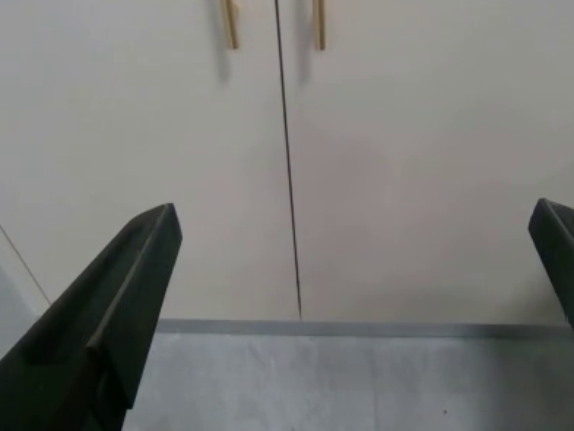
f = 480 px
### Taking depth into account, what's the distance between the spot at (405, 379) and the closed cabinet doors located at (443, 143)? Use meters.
Looks like 0.44 m.

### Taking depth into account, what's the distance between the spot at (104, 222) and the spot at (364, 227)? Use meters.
Looks like 0.34 m.

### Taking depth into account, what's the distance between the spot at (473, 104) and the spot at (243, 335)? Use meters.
Looks like 0.57 m.

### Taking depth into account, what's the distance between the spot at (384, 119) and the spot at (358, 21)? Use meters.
Looks like 0.11 m.

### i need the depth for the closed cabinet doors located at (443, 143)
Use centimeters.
It's 52 cm away.

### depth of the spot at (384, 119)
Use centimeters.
I'd say 51 cm.

